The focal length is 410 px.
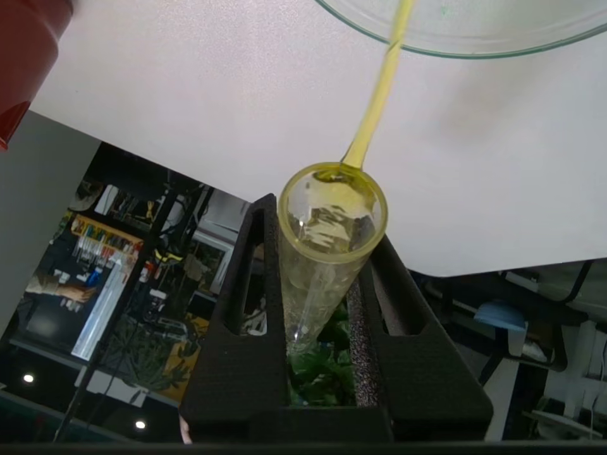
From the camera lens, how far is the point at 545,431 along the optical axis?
282.5cm

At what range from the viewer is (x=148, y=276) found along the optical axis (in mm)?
2190

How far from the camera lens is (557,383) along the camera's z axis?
2832 millimetres

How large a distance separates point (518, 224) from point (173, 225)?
180.5 cm

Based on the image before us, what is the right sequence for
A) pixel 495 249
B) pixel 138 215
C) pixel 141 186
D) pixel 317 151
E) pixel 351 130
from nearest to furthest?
pixel 351 130
pixel 317 151
pixel 495 249
pixel 141 186
pixel 138 215

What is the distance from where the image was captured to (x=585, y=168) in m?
0.203

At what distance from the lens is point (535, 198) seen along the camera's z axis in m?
0.245

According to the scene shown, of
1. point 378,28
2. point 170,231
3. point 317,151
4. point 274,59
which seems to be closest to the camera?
point 378,28

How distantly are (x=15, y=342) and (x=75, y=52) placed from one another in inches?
155.34

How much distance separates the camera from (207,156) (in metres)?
0.387

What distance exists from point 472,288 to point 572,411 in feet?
5.273

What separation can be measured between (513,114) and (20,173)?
705 mm

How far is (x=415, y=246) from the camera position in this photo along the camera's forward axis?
0.415 m

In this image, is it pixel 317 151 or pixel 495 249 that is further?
pixel 495 249

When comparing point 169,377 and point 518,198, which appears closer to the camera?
point 518,198

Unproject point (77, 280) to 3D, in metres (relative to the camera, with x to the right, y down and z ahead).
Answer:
(-1.326, 0.310, 2.296)

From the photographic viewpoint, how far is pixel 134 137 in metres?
0.413

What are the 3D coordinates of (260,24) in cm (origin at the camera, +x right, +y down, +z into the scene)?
(-2.0, -9.5, 18.8)

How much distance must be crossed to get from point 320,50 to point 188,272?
108.93 inches

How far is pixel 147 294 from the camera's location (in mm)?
2378

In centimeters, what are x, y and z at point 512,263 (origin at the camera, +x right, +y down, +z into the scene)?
(17.9, 3.1, 36.2)

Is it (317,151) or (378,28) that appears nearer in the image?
(378,28)

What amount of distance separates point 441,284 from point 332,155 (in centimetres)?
174.0
